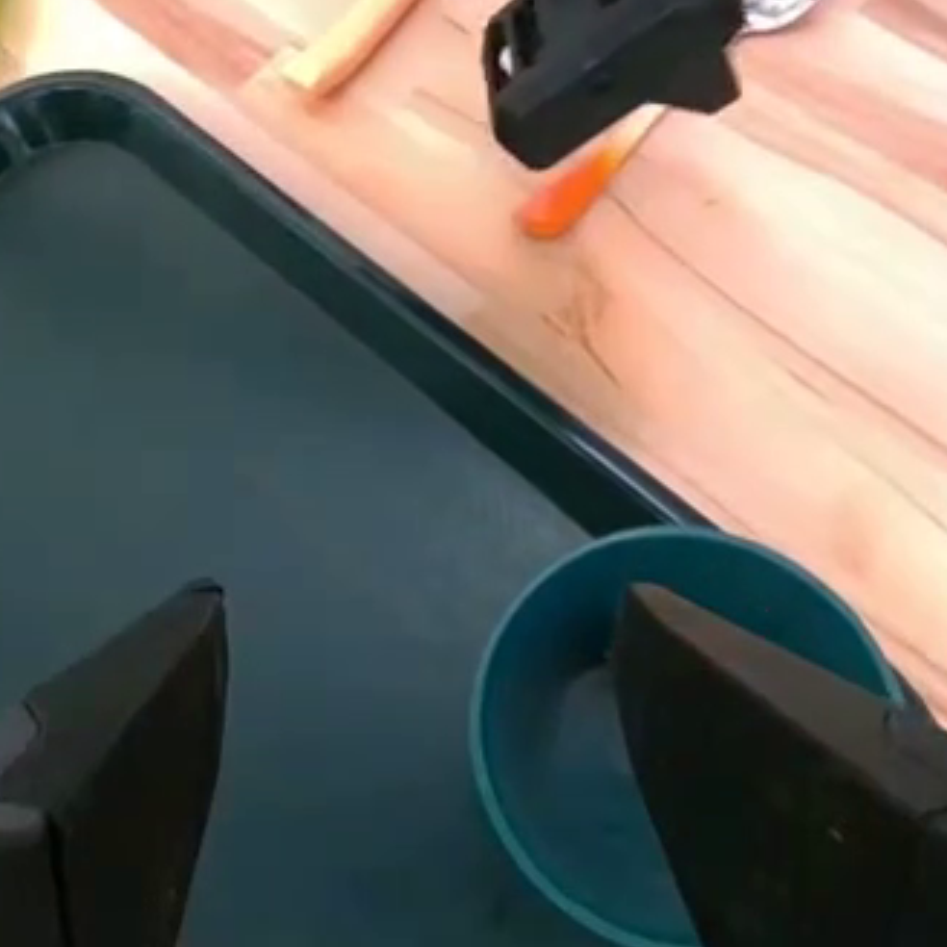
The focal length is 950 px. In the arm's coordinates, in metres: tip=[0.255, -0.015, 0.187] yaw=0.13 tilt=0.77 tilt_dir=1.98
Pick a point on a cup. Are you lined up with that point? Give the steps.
Cup: at (561, 729)
Spot straight below the gripper: (520, 740)
Gap right in the image ≈ 0.007 m
Gap up in the image ≈ 0.009 m
Image right, in the arm's axes = (cos(yaw), sin(yaw)) = (cos(0.13), sin(0.13)) = (0.992, 0.130)
Image up, in the arm's axes = (-sin(yaw), cos(yaw)) = (-0.130, 0.992)
Move = gap right × image right + gap up × image up = 0.007 × (0.992, 0.130) + 0.009 × (-0.130, 0.992) = (0.006, 0.010) m
Goal = tip + move = (0.255, -0.015) + (0.006, 0.010) = (0.261, -0.005) m
Length of the move = √(0.006² + 0.010²) = 0.012 m
Lined up (within 0.02 m)? 0.012 < 0.02, so yes
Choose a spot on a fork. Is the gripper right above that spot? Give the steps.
Fork: at (350, 24)
Spot straight below the gripper: (520, 740)
Gap right in the image ≈ -0.057 m
Gap up in the image ≈ 0.303 m
Image right, in the arm's axes = (cos(yaw), sin(yaw)) = (cos(0.13), sin(0.13)) = (0.992, 0.130)
Image up, in the arm's axes = (-sin(yaw), cos(yaw)) = (-0.130, 0.992)
Move = gap right × image right + gap up × image up = -0.057 × (0.992, 0.130) + 0.303 × (-0.130, 0.992) = (-0.096, 0.293) m
Goal = tip + move = (0.255, -0.015) + (-0.096, 0.293) = (0.159, 0.278) m
Length of the move = √((-0.096)² + 0.293²) = 0.308 m
Lined up (within 0.02 m)? 0.308 ≥ 0.02, so no
